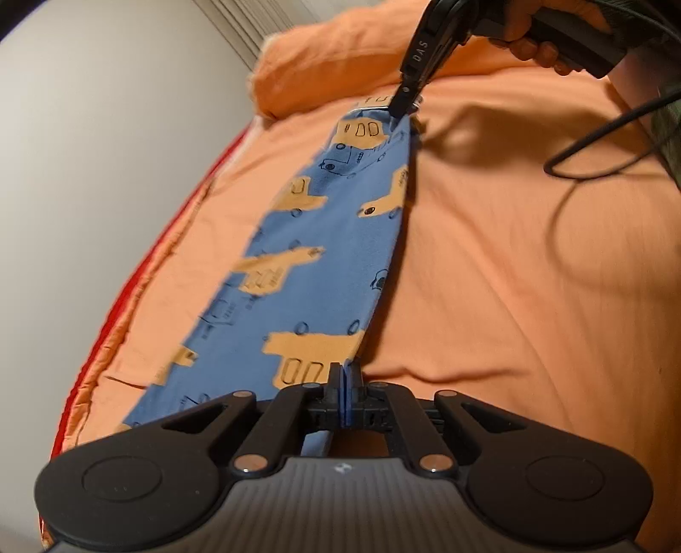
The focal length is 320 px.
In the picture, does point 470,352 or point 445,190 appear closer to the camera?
point 470,352

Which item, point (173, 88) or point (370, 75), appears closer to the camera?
point (370, 75)

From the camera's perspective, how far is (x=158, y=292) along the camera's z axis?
0.40 metres

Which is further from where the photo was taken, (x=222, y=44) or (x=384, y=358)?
(x=222, y=44)

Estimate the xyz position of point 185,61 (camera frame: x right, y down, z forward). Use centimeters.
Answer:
(-100.3, -143.1, 134.6)

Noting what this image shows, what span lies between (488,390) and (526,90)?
0.33 meters

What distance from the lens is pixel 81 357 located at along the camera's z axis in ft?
3.10

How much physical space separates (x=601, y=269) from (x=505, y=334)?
0.07m

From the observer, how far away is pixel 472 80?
0.33m

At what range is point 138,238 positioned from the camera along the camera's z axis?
4.036 ft

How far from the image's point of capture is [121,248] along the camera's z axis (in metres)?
1.15

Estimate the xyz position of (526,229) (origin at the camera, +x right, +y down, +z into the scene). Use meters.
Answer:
(0.109, -0.040, 0.169)

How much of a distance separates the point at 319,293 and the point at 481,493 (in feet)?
0.57

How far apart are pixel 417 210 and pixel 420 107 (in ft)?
0.67

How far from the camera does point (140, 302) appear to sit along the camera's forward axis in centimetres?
41.7

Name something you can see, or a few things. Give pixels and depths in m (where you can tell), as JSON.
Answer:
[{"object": "blue pants", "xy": [315, 255]}, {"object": "orange sheet", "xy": [510, 255], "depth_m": 0.167}, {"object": "black cable", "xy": [593, 135]}]

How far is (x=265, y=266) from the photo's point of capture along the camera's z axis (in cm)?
27.1

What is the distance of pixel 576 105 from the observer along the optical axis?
20.7 centimetres
